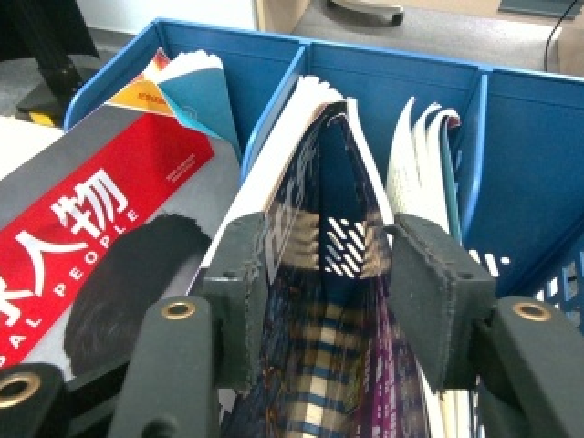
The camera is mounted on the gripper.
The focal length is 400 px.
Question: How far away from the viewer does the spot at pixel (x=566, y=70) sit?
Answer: 1.459 m

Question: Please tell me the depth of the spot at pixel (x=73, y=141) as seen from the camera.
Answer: 0.169 m

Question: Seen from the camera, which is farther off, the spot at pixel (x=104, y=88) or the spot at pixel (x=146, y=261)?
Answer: The spot at pixel (x=146, y=261)

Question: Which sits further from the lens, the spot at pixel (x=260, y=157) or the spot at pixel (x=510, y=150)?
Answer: The spot at pixel (x=510, y=150)

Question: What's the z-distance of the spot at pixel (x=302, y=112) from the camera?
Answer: 0.175 m

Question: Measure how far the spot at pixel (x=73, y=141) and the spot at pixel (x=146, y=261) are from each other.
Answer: 0.078 m

